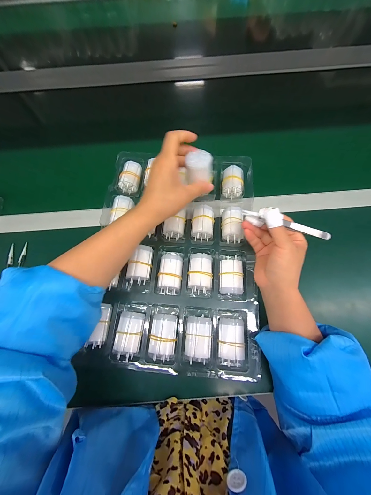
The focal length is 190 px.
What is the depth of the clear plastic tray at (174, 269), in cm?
35.3
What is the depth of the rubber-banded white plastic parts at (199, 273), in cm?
33.1
